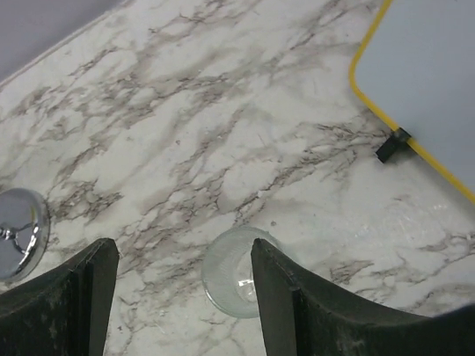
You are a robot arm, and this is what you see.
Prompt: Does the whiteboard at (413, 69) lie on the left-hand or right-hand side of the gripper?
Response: Right.

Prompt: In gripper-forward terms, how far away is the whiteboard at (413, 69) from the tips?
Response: Roughly 18.6 cm.

